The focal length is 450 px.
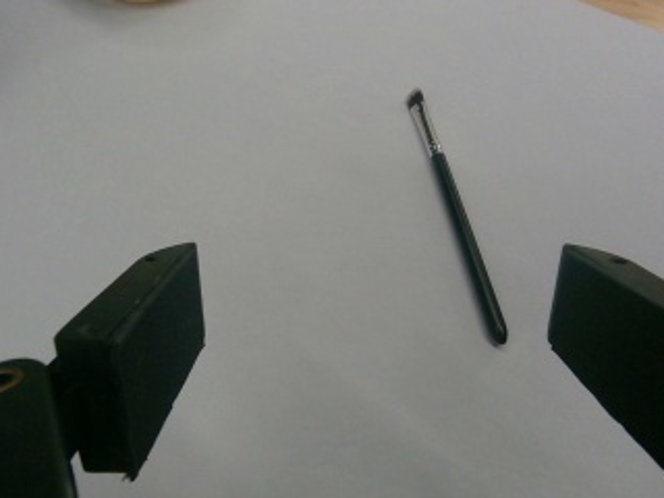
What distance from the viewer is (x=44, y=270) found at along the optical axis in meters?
0.205

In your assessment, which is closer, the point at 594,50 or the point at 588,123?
the point at 588,123

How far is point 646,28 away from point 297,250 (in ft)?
0.956

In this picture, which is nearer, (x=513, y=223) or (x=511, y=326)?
(x=511, y=326)

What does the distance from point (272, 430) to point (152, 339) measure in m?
0.108

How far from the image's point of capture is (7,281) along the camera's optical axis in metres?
0.202

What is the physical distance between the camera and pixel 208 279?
0.203 metres

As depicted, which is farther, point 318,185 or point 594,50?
point 594,50

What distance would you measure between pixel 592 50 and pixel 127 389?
1.107ft

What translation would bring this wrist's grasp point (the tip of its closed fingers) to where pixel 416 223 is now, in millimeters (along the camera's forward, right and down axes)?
(107, 32, -19)

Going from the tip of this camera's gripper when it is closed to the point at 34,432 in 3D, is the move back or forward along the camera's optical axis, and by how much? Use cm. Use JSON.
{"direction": "back", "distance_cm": 5.9}

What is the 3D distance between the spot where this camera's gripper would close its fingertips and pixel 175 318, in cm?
4.8

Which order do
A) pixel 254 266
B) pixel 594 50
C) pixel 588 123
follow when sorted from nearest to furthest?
1. pixel 254 266
2. pixel 588 123
3. pixel 594 50

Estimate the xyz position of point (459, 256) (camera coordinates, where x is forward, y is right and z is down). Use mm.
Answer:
(210, 59, 3)

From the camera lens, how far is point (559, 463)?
16.3 cm

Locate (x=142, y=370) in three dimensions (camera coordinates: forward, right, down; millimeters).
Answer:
(72, -30, 19)

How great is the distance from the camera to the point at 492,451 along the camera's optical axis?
165 millimetres

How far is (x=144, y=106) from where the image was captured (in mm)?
264

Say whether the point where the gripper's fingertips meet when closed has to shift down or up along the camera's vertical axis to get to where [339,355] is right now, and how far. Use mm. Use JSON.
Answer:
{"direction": "down", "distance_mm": 37}

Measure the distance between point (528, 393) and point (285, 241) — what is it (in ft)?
0.400

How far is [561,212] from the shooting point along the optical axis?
223mm

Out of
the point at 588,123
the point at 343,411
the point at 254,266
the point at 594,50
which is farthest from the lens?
the point at 594,50

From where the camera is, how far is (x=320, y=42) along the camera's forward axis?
0.297 metres

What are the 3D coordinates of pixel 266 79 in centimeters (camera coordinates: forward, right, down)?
(27.7, -4.0, -10.4)

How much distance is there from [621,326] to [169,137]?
235mm

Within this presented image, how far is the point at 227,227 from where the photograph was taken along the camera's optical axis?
0.715 ft

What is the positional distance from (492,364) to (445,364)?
0.77 inches
